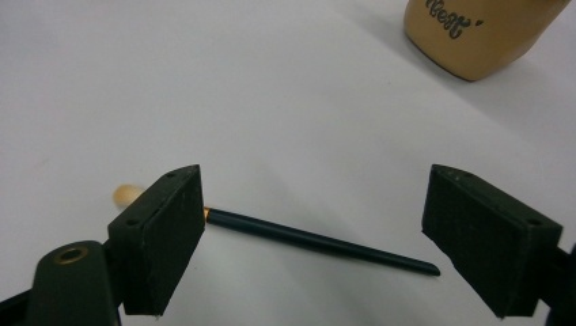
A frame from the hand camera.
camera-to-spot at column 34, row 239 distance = 13.6cm
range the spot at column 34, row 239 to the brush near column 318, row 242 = 13.2cm
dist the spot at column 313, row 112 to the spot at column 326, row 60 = 4.9cm
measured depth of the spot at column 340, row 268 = 13.4cm
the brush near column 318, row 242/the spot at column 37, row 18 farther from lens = The spot at column 37, row 18
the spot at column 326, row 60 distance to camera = 20.6cm
